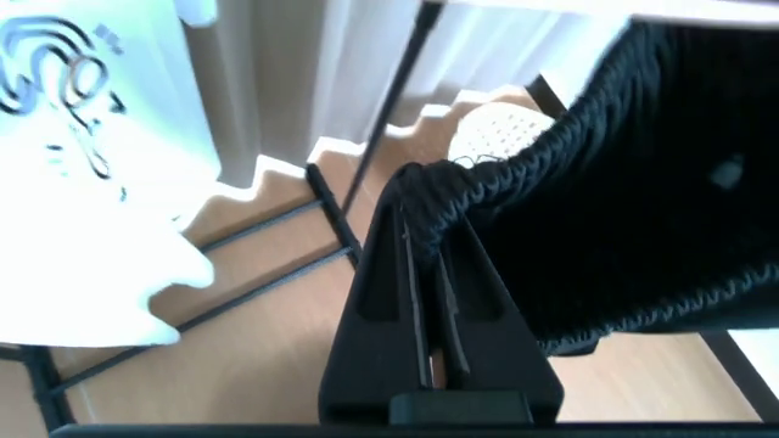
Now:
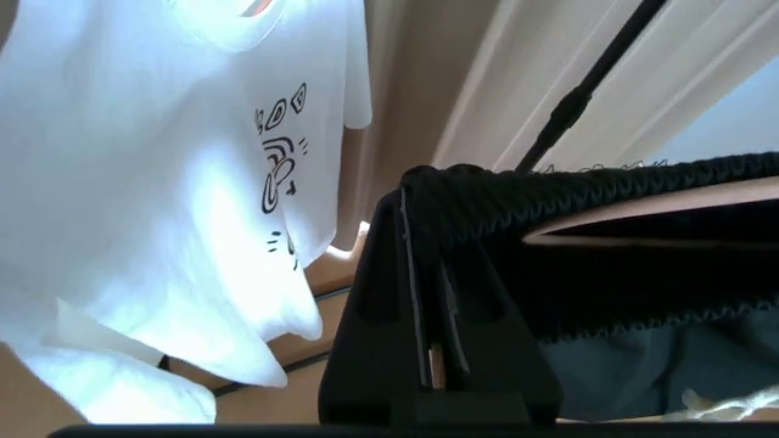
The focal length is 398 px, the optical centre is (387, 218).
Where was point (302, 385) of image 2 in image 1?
[213, 339]
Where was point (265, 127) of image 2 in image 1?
out of view
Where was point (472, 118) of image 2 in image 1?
[359, 22]
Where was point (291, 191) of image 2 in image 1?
[118, 108]
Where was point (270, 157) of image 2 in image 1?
[47, 50]
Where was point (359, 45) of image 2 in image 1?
out of view
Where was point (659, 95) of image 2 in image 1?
out of view
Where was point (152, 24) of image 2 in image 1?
out of view
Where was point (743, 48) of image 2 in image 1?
out of view
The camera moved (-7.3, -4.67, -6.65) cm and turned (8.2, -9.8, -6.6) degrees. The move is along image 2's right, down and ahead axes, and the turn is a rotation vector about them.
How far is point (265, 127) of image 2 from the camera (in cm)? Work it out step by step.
In image 1: out of view, so can't triangulate
Depth by eye ≈ 39.7 cm
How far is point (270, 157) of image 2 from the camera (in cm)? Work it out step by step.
In image 1: (47, 50)
Lens distortion: small
With the camera's turn undone = (47, 50) rotated by (-8.2, 9.8, 6.6) degrees = (178, 100)
Parallax in x = 178 - 270 = -92 px
Pixels from centre = 178 - 387 = -209 px
Depth = (focal length × move right - pixels from centre × move ahead) / parallax = (398 × (-7.3) - (-209) × (-6.65)) / (-92) = (-2905.4 - 1389.85) / (-92) = -4295.25 / (-92) = 46.7 cm
